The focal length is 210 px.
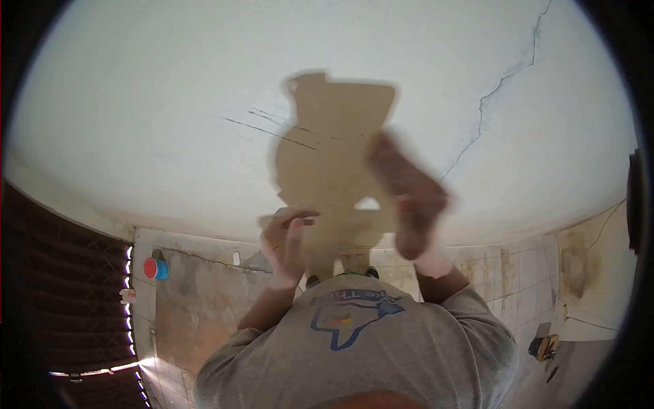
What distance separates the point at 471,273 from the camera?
1.301 meters

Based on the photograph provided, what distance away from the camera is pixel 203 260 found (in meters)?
1.377

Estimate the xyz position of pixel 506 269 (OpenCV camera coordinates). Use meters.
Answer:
(1.637, 0.609, 1.264)

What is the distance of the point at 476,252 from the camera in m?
1.356

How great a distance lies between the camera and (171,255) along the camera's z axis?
4.595 feet

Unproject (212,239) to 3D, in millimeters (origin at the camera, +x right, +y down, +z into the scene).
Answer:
(-885, 305, 1476)

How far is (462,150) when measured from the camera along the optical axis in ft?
0.926

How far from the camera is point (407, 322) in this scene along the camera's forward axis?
0.773ft

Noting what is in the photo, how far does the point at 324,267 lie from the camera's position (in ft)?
4.569

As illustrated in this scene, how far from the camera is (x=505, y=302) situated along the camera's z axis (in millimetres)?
1172

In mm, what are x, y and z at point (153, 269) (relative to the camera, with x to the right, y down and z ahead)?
(-1335, 535, 1167)

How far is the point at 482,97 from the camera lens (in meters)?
0.174
